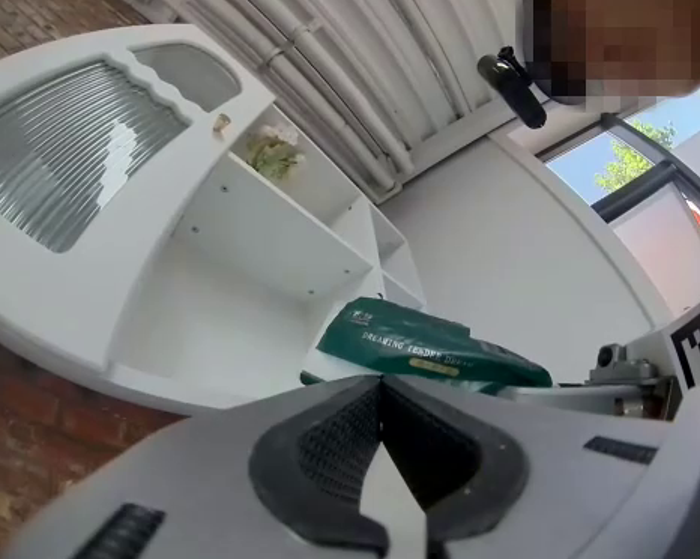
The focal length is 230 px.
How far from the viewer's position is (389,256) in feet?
3.175

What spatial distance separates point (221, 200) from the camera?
0.378 metres

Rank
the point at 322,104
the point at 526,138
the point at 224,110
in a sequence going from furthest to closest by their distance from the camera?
the point at 526,138
the point at 322,104
the point at 224,110

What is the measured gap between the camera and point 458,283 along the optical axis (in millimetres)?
1075

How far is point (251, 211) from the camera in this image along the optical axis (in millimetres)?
404

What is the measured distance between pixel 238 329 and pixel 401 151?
4.321 feet

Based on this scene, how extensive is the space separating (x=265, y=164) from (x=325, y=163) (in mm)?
223

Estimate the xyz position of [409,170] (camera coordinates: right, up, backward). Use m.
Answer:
(0.381, 0.720, -1.353)

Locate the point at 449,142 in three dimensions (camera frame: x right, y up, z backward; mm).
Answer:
(720, 1015, -1386)

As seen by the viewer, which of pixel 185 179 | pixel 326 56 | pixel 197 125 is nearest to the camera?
pixel 185 179

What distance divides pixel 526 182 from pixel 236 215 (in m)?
1.432

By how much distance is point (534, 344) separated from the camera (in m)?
0.736

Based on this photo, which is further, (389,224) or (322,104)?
(322,104)

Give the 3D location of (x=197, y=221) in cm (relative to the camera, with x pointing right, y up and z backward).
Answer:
(-30.5, 10.8, -40.5)

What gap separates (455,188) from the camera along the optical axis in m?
1.339

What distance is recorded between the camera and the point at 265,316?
1.791 feet

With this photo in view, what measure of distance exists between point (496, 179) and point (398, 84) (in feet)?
3.186

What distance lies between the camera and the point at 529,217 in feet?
3.047

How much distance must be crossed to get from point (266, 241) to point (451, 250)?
103.6 centimetres

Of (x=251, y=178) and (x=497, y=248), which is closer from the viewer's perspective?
(x=251, y=178)

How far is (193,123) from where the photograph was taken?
25.1cm

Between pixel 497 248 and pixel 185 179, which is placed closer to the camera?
pixel 185 179

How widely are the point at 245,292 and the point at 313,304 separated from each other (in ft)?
0.635
